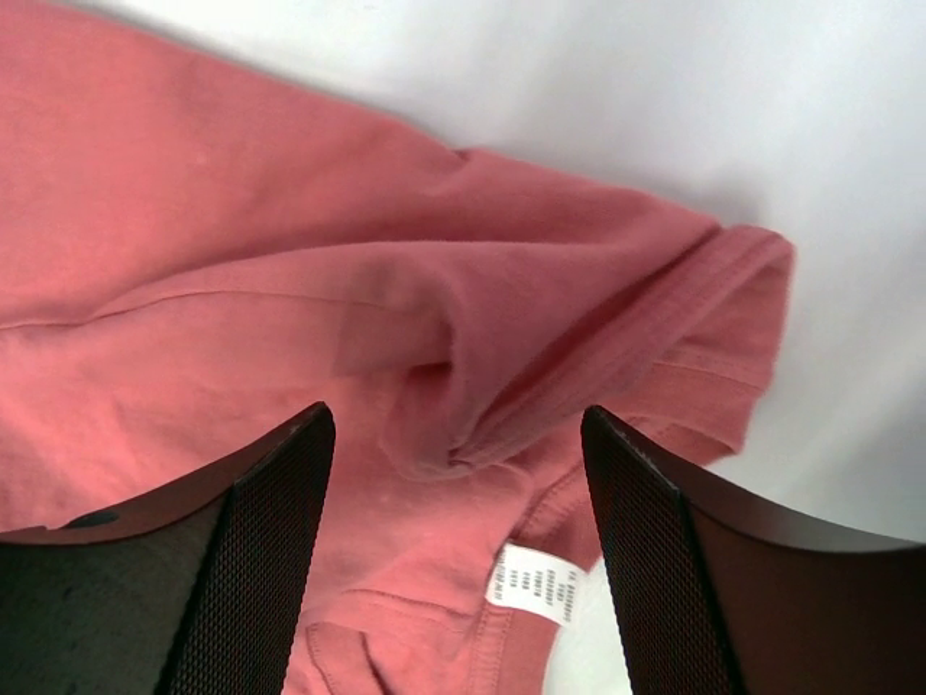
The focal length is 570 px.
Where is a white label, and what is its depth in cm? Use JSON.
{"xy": [531, 579], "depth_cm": 18.9}
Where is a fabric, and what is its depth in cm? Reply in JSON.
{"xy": [236, 246], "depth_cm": 16.0}
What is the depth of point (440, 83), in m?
0.150
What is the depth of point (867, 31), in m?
0.144
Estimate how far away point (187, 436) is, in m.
0.180
